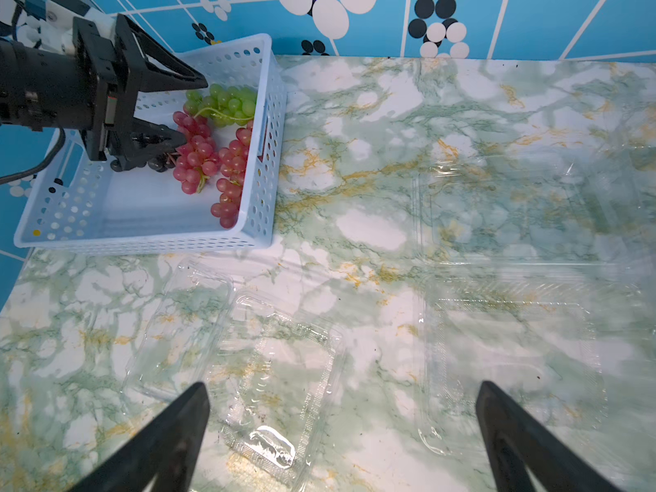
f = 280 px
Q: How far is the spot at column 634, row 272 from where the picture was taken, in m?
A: 0.249 m
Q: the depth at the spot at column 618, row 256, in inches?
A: 10.1 in
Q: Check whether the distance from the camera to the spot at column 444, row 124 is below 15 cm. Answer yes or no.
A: No
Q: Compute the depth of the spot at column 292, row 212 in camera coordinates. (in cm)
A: 35.9 cm
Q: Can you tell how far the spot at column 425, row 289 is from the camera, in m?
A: 0.291 m
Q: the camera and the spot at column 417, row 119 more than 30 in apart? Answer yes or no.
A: No
